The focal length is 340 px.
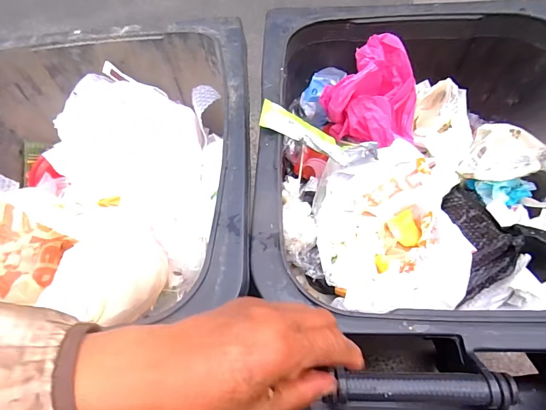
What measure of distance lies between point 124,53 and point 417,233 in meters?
0.651

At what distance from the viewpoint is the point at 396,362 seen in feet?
3.897

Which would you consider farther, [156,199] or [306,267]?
[156,199]

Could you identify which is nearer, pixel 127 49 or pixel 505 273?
pixel 505 273

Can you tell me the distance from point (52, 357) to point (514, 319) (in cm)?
41.4

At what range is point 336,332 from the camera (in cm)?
21.4

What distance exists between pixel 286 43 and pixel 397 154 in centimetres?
27.7

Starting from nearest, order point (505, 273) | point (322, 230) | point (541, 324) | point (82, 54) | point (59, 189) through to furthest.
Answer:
point (541, 324) < point (505, 273) < point (322, 230) < point (82, 54) < point (59, 189)

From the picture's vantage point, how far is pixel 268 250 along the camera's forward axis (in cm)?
42.5

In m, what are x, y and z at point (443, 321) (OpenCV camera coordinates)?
(0.188, 0.129, 0.376)

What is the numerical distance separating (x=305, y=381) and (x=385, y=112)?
0.486 metres

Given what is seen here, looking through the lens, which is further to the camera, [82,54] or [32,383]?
[82,54]

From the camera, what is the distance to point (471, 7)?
613 millimetres

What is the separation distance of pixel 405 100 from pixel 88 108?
1.930 ft

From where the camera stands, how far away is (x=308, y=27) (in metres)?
0.642

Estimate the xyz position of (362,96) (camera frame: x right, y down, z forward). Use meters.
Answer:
(0.155, -0.188, 0.592)

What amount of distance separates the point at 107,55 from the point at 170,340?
666mm

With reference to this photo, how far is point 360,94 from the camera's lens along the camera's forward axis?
1.925ft

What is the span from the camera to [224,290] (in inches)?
14.73

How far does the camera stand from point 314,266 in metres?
0.545

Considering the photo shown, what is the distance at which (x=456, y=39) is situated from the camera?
652 millimetres

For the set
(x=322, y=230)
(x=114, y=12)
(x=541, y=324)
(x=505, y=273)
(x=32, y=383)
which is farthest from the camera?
(x=114, y=12)

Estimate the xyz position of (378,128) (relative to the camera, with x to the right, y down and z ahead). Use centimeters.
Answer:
(18.4, -13.3, 59.7)
